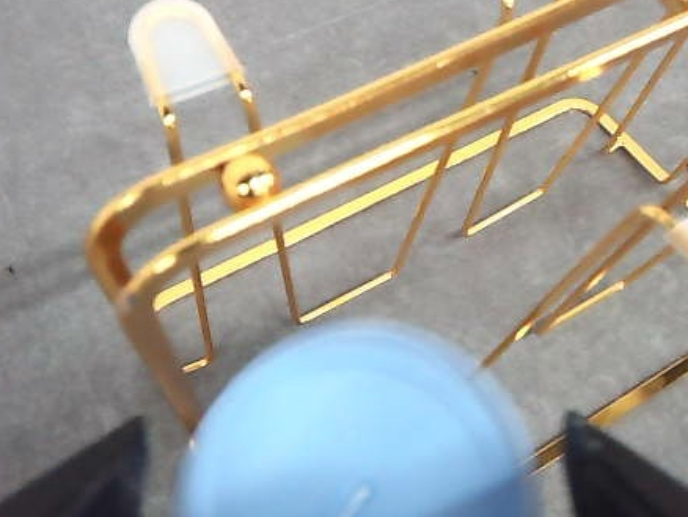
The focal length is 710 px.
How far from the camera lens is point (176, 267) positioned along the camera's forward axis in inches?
4.08

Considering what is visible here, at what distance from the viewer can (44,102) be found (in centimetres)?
32.5

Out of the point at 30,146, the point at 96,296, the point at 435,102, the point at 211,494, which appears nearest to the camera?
the point at 211,494

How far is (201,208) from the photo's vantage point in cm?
30.5

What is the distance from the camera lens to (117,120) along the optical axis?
0.323 m

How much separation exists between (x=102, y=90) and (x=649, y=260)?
10.01 inches

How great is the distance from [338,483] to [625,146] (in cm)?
26.0

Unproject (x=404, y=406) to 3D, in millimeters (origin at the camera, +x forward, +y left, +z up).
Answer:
(124, -11, -26)

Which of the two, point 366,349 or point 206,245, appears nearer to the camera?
point 206,245

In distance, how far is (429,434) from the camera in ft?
0.410

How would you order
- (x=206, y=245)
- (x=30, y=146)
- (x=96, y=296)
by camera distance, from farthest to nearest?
(x=30, y=146)
(x=96, y=296)
(x=206, y=245)

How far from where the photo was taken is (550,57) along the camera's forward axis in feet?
1.164

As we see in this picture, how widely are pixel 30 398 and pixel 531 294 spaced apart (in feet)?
0.653

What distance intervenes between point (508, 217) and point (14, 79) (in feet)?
0.757

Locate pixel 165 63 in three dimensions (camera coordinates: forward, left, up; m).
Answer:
(0.149, 0.037, 0.040)

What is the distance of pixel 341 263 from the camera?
296 millimetres

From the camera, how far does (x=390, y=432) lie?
12.4 centimetres

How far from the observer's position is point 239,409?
0.121m

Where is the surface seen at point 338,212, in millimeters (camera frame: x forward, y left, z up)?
(306, 2, 20)

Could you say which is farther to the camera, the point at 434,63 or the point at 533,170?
the point at 533,170

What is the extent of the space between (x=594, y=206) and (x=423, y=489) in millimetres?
226

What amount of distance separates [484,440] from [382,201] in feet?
0.638

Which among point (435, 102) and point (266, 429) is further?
point (435, 102)
